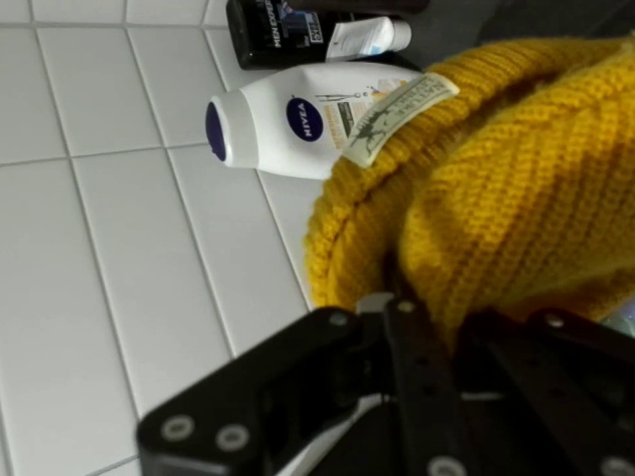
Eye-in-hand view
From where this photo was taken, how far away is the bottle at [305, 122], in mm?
around 423 millimetres
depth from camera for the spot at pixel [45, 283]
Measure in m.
around 0.351 metres
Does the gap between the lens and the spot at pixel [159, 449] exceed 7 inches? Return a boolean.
false
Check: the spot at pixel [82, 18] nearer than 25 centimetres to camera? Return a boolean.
false
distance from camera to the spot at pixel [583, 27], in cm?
around 38.5 centimetres
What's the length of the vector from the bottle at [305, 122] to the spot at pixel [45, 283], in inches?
around 9.4 inches
